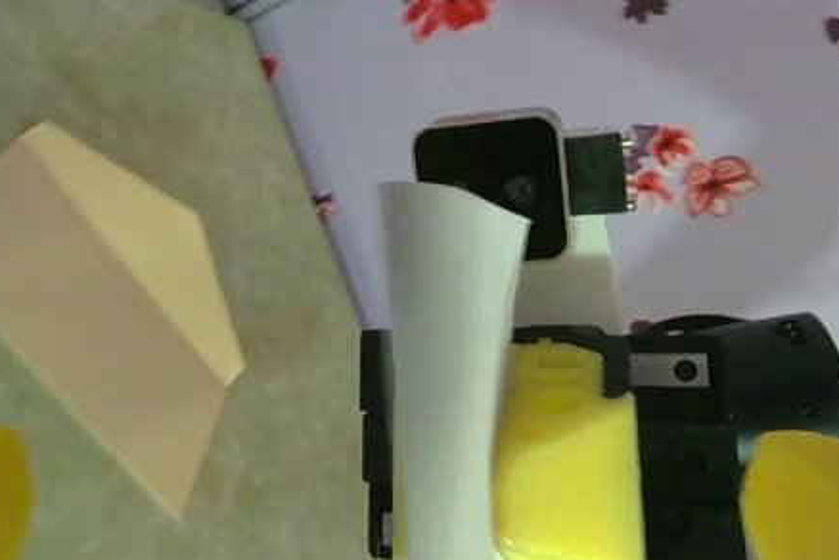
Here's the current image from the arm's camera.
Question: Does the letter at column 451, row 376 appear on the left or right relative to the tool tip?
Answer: right

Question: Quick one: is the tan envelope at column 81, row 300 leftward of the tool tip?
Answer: yes

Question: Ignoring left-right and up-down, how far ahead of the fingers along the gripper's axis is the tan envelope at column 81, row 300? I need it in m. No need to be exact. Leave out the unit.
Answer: 0.28

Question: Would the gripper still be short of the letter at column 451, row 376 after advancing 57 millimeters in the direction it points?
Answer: no

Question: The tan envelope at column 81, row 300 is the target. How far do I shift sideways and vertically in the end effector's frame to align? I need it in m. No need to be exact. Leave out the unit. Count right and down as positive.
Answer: (-0.18, 0.20)

